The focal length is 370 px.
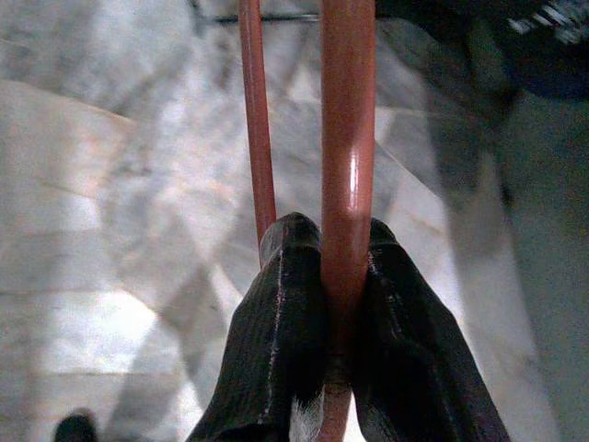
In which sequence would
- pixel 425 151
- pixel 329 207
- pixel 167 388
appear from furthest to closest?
1. pixel 425 151
2. pixel 167 388
3. pixel 329 207

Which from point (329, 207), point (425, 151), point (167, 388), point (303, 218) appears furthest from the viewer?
point (425, 151)

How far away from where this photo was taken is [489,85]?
864mm

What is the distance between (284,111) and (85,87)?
48.1cm

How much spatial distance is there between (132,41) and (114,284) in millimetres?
602

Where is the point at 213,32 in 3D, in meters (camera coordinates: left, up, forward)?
(0.203, 0.466, 0.942)

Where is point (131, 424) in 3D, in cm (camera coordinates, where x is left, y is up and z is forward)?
(29.1, -36.8, 66.6)

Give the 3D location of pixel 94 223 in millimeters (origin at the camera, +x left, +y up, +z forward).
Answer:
(422, -12, 787)

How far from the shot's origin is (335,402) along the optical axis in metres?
0.074

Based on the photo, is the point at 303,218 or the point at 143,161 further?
the point at 143,161

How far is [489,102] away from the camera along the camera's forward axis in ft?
2.960

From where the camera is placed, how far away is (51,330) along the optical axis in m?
0.714

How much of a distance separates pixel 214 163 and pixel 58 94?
422 millimetres

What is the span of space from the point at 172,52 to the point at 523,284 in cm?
97.0

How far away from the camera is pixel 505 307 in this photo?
80.7 cm

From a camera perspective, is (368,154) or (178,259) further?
(178,259)

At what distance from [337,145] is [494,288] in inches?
34.65

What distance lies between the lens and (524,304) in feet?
2.629

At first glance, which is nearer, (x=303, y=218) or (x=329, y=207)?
(x=329, y=207)

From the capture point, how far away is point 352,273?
6.4 cm

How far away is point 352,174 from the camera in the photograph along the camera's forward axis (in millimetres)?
62

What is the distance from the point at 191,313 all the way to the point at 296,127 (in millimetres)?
466

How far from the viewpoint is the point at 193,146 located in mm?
846
